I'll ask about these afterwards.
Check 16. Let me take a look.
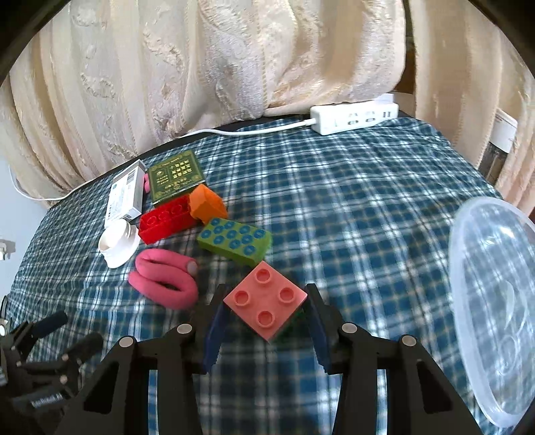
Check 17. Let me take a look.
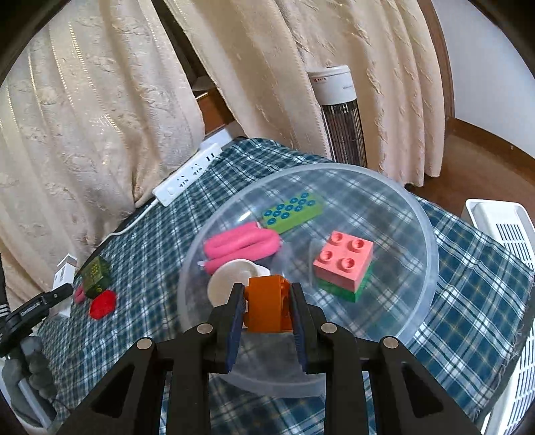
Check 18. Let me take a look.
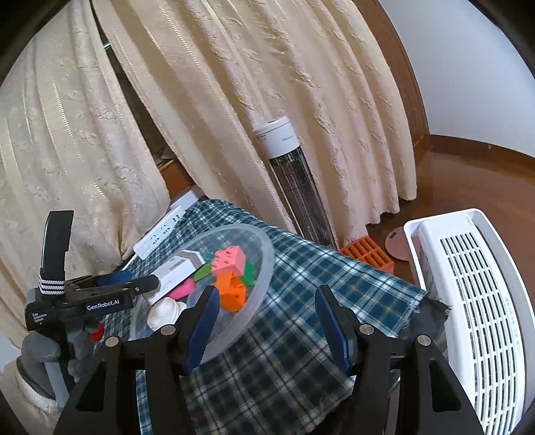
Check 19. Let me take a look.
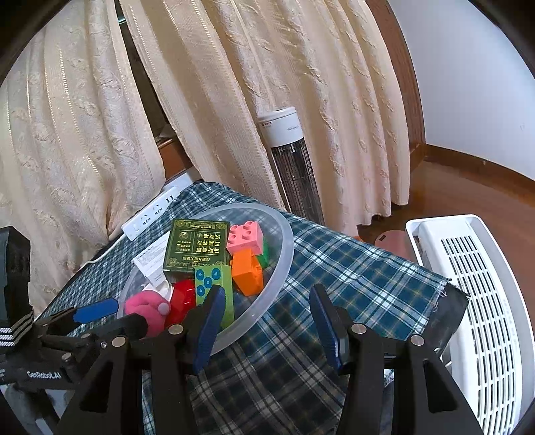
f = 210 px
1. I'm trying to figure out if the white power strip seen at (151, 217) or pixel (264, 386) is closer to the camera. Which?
pixel (264, 386)
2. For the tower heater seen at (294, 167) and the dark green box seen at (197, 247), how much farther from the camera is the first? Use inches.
approximately 16.1 inches
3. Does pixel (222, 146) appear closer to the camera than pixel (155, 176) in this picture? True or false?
false
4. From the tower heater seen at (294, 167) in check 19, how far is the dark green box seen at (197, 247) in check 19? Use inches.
approximately 19.2 inches
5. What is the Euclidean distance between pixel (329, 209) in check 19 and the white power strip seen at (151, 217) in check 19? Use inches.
approximately 29.4 inches
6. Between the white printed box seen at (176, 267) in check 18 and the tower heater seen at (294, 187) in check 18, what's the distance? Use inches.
approximately 18.8 inches
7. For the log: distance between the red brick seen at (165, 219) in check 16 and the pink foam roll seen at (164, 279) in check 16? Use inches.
approximately 2.8 inches
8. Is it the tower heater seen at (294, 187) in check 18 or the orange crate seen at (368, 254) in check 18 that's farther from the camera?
the orange crate
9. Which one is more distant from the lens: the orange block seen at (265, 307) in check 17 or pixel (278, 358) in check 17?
pixel (278, 358) in check 17
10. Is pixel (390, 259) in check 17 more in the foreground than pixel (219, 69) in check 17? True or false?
true
